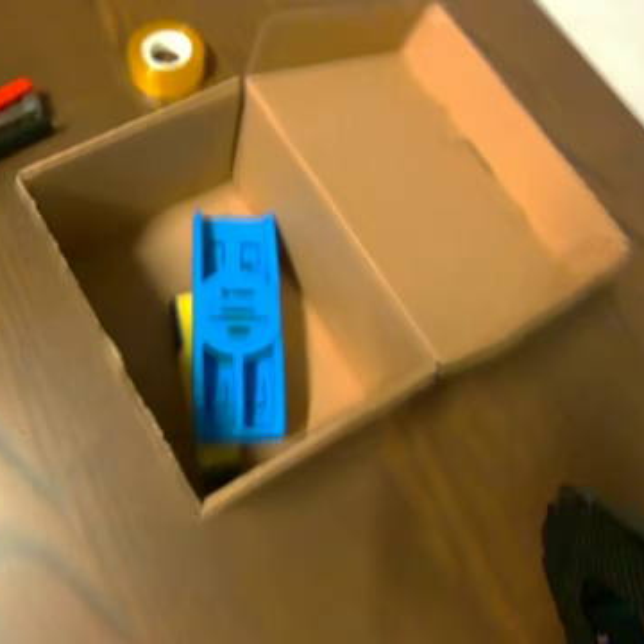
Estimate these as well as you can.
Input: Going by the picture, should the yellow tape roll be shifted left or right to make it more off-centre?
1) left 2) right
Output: 1
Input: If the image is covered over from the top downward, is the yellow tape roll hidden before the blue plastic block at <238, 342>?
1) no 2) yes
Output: 2
